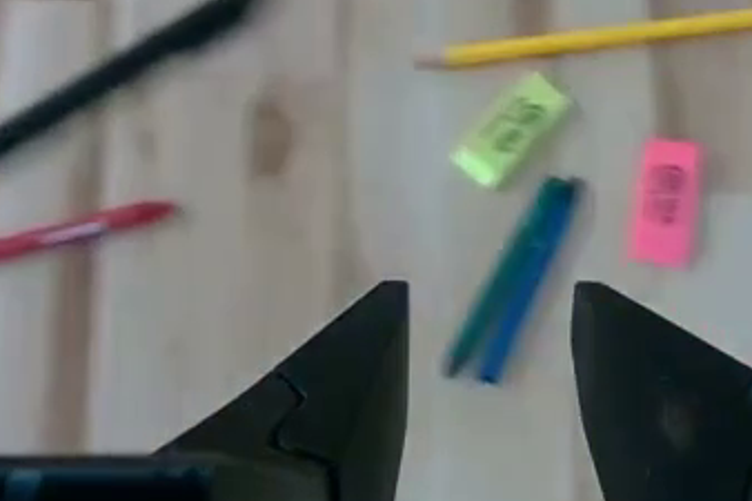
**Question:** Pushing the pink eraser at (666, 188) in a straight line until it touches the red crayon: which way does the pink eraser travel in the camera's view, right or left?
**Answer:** left

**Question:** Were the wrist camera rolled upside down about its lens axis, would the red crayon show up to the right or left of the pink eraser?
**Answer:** right

